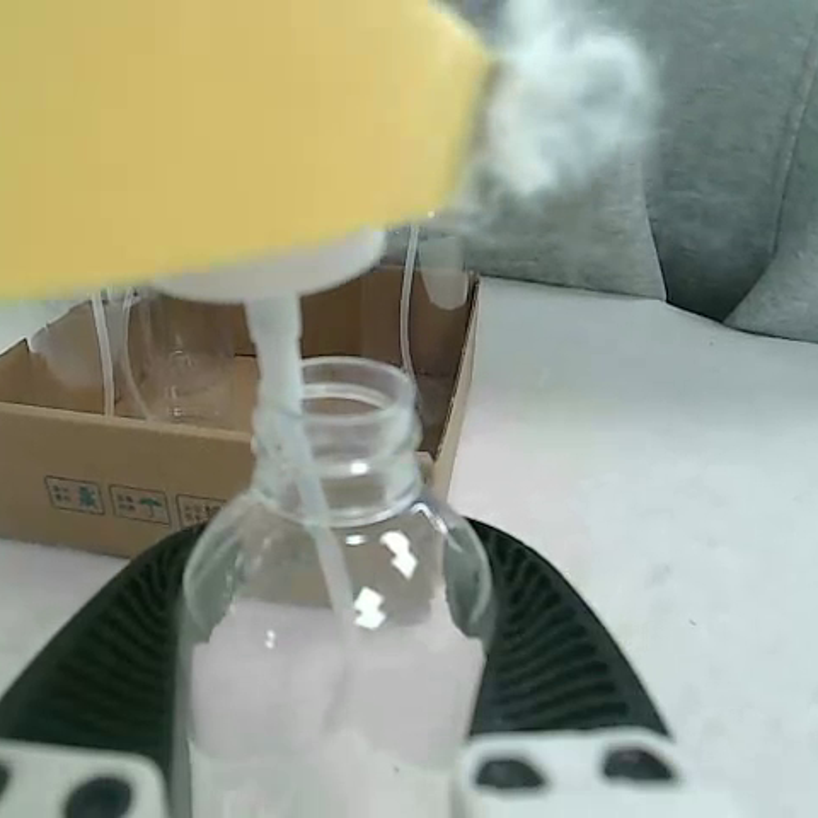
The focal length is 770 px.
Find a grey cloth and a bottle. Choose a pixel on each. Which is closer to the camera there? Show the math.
Grey cloth: at (748, 220), depth: about 42.8 cm
Bottle: at (309, 697), depth: about 10.6 cm
Comparison: 10.6 < 42.8
Answer: bottle
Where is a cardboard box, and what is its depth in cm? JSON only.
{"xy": [57, 472], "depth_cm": 24.9}
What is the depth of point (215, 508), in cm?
24.0
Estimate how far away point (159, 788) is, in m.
0.073
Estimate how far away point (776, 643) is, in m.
0.243
